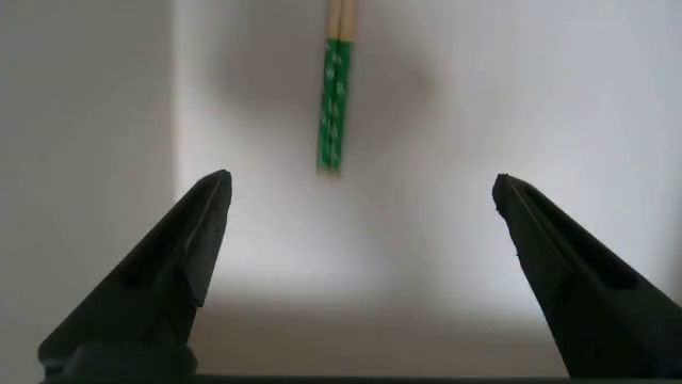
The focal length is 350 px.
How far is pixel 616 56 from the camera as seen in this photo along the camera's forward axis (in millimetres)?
189

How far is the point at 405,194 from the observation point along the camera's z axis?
0.701ft

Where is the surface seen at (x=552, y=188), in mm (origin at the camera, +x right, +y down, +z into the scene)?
(127, -3, 207)

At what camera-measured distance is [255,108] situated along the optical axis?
20.4 centimetres

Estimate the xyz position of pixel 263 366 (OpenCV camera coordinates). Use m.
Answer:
(-0.052, 0.119, 0.238)

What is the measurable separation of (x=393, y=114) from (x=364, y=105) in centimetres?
1.8

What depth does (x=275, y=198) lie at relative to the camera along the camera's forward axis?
217 mm

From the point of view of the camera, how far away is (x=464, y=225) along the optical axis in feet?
0.705

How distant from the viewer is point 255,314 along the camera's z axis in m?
0.232

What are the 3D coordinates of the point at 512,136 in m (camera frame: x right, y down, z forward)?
(0.100, -0.033, 0.202)

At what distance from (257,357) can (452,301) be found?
0.137 metres

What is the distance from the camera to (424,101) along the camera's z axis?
0.661ft

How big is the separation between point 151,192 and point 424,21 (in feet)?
0.585

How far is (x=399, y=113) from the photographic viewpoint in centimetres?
20.3

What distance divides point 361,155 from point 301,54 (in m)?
0.067

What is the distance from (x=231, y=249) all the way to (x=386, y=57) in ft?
0.490

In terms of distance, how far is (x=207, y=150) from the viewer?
207 millimetres

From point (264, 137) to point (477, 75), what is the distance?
128 mm
